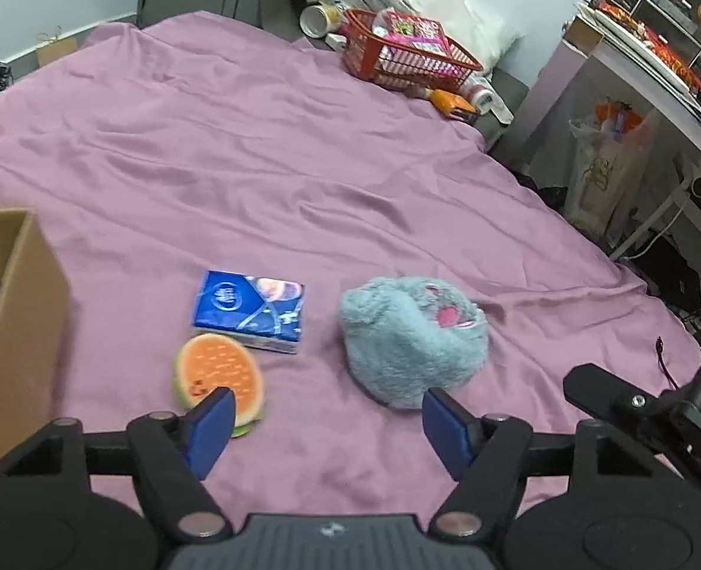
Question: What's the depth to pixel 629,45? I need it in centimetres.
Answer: 41.6 centimetres

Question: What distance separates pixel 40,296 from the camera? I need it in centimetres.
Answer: 20.6 centimetres

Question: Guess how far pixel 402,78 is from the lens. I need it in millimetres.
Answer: 585 millimetres

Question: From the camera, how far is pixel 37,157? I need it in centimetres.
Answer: 32.7 centimetres

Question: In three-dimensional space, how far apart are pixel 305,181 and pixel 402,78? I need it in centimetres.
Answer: 30.4 centimetres

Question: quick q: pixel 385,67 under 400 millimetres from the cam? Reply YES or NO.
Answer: NO

